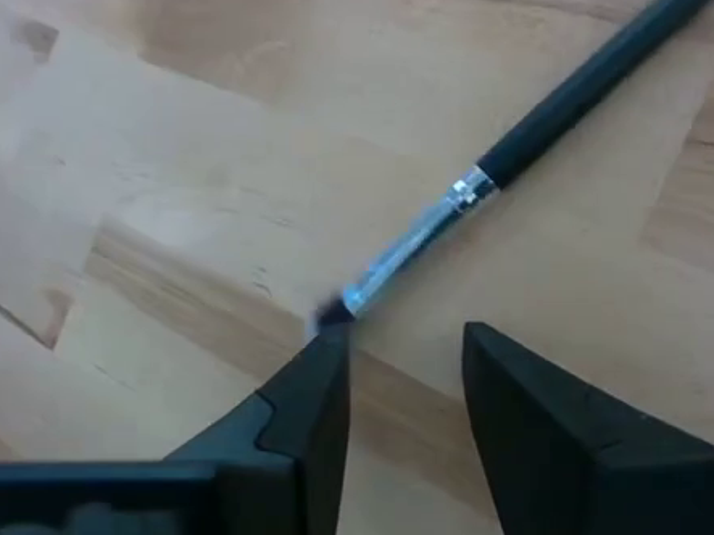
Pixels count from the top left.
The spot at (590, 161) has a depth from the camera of 104 millimetres.
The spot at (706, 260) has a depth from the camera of 96 millimetres.
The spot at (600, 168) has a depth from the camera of 103 millimetres.
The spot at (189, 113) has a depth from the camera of 140 millimetres.
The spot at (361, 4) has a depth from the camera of 124 millimetres.
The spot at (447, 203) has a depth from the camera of 113 millimetres.
